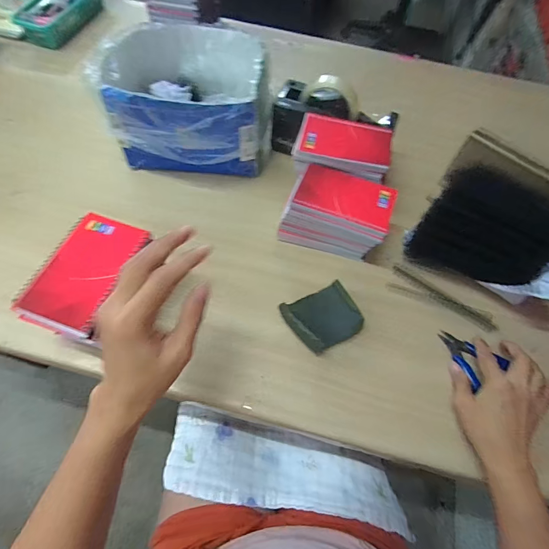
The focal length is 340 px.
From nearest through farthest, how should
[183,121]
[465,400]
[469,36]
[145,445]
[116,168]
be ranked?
[465,400] → [183,121] → [116,168] → [145,445] → [469,36]

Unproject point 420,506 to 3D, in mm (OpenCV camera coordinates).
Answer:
(488, 773, 1140)

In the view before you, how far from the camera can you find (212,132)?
48.3 cm

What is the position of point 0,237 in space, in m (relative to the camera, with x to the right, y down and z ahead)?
(-0.406, -0.054, 0.507)

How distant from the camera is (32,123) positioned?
2.049ft

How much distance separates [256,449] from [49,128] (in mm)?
667

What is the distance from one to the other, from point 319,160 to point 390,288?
21.2 cm

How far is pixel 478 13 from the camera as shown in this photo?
2.004 meters

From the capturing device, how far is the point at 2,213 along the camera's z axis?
1.719ft

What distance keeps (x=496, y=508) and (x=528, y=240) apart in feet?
1.059

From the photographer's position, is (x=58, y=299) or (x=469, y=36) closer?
(x=58, y=299)

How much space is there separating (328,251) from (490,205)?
0.772 ft

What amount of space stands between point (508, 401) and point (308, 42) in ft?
2.711

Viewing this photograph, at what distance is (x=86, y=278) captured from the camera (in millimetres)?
365

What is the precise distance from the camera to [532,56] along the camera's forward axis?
1.271m

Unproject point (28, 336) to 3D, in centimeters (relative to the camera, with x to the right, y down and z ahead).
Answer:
(-32.8, 8.3, 45.6)

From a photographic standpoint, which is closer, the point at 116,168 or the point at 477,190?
the point at 477,190

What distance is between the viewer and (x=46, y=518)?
261 mm

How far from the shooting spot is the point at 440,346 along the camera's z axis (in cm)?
46.2

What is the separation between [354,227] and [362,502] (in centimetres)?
37.9

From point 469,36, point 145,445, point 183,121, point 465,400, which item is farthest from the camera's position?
point 469,36

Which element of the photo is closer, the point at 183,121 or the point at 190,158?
the point at 183,121

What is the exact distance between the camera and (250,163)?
0.560 metres
